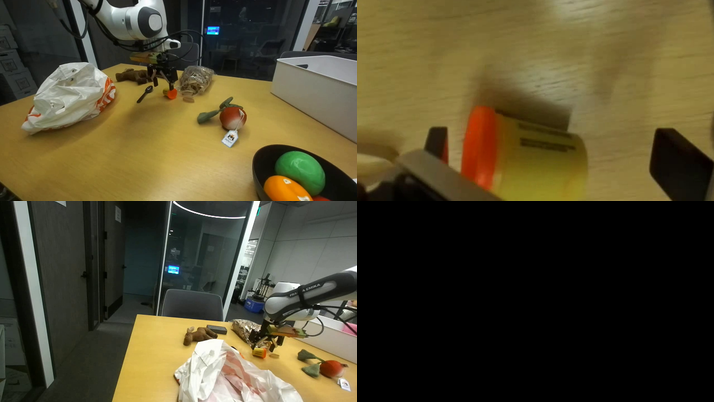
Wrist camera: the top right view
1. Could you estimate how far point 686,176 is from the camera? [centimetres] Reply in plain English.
About 14.8 centimetres.
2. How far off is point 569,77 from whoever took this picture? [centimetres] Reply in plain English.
Estimated at 20.4 centimetres.
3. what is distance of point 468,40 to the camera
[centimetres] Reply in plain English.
Roughly 19.0 centimetres.
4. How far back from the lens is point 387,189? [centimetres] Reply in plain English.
That's 10.8 centimetres.
